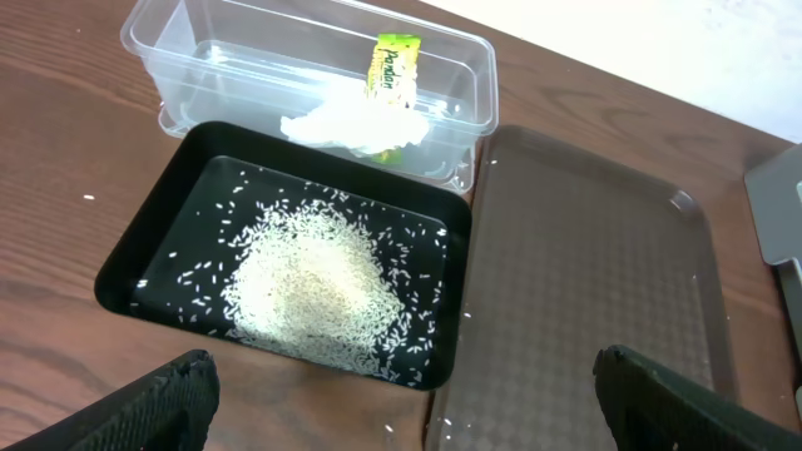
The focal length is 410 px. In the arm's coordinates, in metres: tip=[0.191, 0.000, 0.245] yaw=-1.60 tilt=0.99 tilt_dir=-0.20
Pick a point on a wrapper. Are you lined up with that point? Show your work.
Wrapper: pixel (397, 68)
Where the gripper would land if it went straight down: (317, 429)
Error right in the image ≈ 0.040 m
Error up in the image ≈ 0.331 m
Image right, in the arm's axes = (cos(yaw), sin(yaw)) = (cos(-1.60), sin(-1.60)) = (-0.029, -1.000)
Image up, in the arm's axes = (-sin(yaw), cos(yaw)) = (1.000, -0.029)
Move = error right · image right + error up · image up = 0.040 · (-0.029, -1.000) + 0.331 · (1.000, -0.029) = (0.330, -0.050) m
Target = tip + move = (0.191, 0.000) + (0.330, -0.050) = (0.521, -0.050) m
Length of the move = √(0.330² + (-0.050)²) = 0.334 m
Lined up (within 0.02 m)? 0.334 ≥ 0.02, so no
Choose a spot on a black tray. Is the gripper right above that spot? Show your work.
Black tray: pixel (152, 252)
Where the gripper would land if it went straight down: (317, 429)
Error right in the image ≈ -0.151 m
Error up in the image ≈ 0.129 m
Image right, in the arm's axes = (cos(yaw), sin(yaw)) = (cos(-1.60), sin(-1.60)) = (-0.029, -1.000)
Image up, in the arm's axes = (-sin(yaw), cos(yaw)) = (1.000, -0.029)
Move = error right · image right + error up · image up = -0.151 · (-0.029, -1.000) + 0.129 · (1.000, -0.029) = (0.133, 0.147) m
Target = tip + move = (0.191, 0.000) + (0.133, 0.147) = (0.324, 0.147) m
Length of the move = √(0.133² + 0.147²) = 0.198 m
Lined up (within 0.02 m)? 0.198 ≥ 0.02, so no
